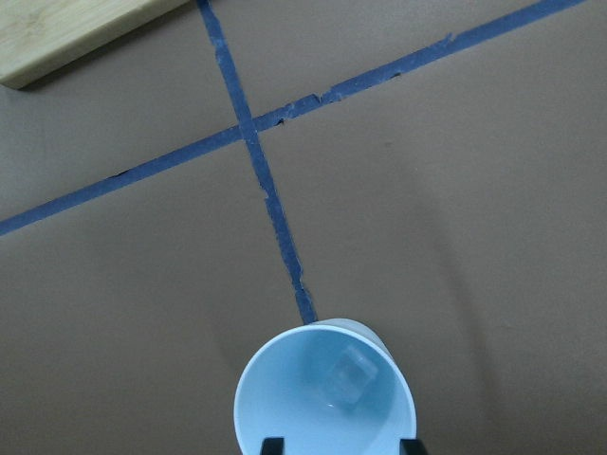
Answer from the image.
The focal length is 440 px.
Q1. For this image, determine the depth of the tapered cup located at <270, 392>. Give it in cm. Return JSON.
A1. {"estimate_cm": 21.4}

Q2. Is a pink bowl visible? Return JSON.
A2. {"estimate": false}

